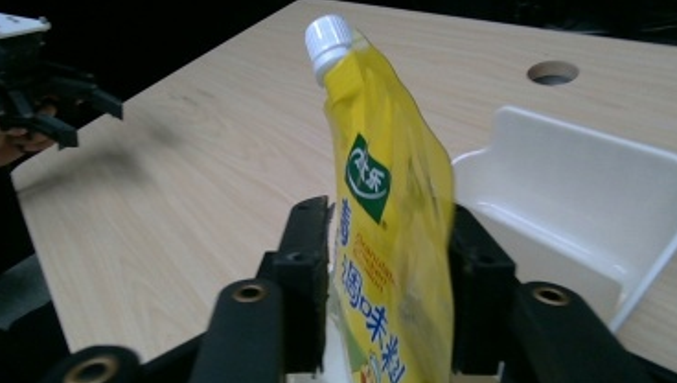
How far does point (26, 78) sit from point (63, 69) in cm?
4.5

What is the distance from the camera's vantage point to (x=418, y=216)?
0.079 m

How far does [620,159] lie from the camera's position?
217 millimetres

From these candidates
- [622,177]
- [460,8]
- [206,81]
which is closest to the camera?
[622,177]

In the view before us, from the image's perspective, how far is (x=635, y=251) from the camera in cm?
23.8

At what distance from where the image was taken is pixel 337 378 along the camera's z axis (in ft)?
0.826

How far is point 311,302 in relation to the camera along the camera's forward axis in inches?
2.93

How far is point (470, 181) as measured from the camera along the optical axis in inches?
12.00

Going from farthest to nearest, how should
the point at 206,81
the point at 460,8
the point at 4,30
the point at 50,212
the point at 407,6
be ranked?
the point at 407,6
the point at 460,8
the point at 206,81
the point at 50,212
the point at 4,30

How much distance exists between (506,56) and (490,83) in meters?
0.058

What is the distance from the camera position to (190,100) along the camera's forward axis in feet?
1.991

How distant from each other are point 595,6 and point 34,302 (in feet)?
7.694

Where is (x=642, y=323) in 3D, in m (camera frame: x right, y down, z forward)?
(0.182, 0.079, 0.237)

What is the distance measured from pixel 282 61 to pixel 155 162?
0.242m

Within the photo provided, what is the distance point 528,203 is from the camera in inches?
11.38

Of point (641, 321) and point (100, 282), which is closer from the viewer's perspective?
point (641, 321)

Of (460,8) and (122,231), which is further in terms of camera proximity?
(460,8)

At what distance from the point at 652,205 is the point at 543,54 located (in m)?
0.291

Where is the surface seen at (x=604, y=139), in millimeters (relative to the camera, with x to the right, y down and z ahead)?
(145, -29, 219)

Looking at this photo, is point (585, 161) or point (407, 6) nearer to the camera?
point (585, 161)

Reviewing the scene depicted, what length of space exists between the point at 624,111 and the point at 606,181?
17.4 cm

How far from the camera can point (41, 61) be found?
18.36 inches

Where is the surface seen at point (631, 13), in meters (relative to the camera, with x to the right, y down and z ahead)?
(0.975, -0.590, 1.338)
